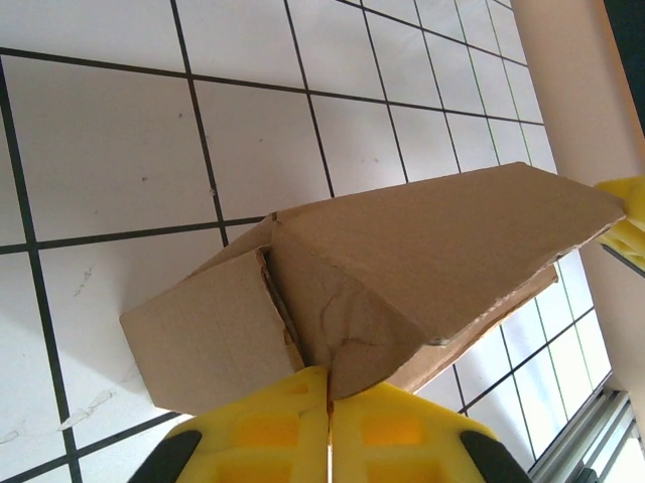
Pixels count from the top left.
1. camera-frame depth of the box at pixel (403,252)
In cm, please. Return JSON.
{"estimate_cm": 9.1}
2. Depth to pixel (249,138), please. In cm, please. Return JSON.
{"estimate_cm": 28.0}
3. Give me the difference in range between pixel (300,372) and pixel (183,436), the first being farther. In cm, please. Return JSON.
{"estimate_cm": 2.5}
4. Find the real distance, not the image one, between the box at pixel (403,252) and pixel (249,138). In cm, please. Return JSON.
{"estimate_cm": 21.4}
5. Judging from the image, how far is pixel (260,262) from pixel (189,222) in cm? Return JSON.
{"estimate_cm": 15.4}
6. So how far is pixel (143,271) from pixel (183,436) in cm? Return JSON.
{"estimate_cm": 17.4}
